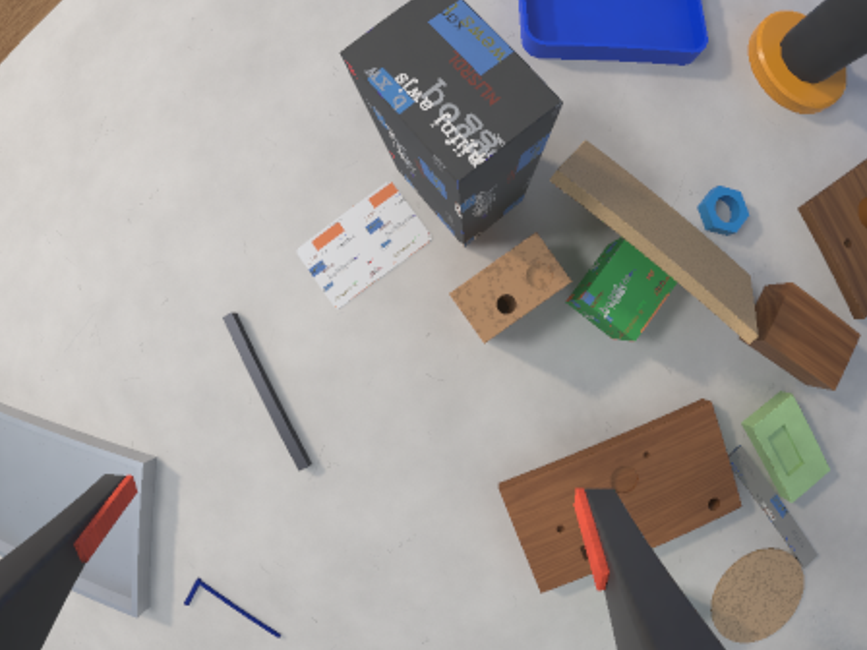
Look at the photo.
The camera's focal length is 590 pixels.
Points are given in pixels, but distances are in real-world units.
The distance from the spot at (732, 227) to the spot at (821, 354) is 4.5 in.
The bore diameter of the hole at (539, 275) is 0.6 in.
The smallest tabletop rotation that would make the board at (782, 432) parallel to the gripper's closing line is 55°.
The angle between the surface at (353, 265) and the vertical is 90°.
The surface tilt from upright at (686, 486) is 90°.
